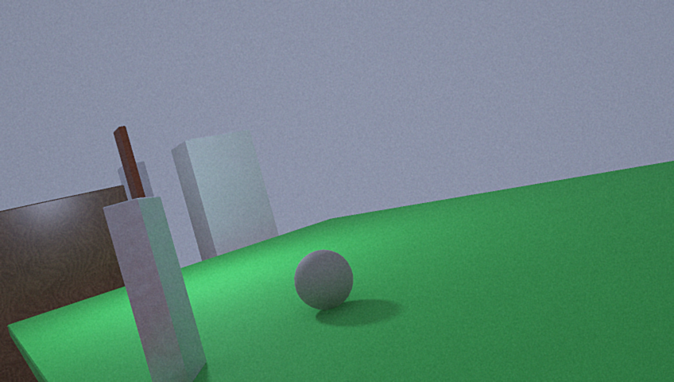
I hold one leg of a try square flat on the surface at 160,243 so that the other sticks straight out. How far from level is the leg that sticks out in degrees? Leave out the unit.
0
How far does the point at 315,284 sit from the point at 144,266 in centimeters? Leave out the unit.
18
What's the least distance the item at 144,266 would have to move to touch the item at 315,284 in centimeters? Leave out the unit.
11
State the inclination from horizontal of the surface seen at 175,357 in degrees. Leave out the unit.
90
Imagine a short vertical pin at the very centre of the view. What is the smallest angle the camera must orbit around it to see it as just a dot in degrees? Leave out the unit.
89
